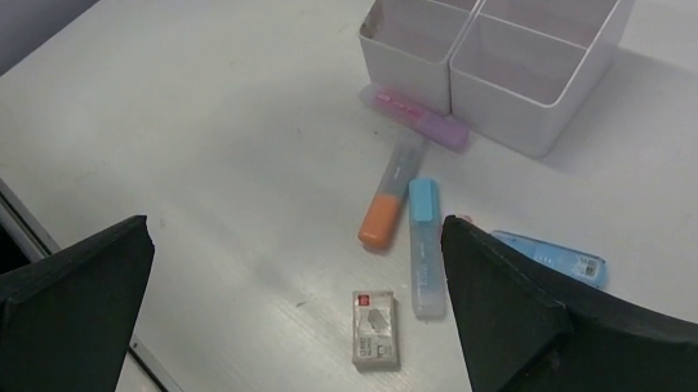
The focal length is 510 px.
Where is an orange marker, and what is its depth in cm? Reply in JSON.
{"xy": [376, 232], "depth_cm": 41.0}
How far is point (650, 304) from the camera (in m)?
0.348
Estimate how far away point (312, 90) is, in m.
0.537
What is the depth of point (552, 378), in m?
0.079
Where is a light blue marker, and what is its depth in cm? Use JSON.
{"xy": [425, 205], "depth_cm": 41.3}
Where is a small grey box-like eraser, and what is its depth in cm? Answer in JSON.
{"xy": [373, 325], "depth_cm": 36.9}
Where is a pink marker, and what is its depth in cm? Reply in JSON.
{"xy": [448, 132], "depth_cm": 44.9}
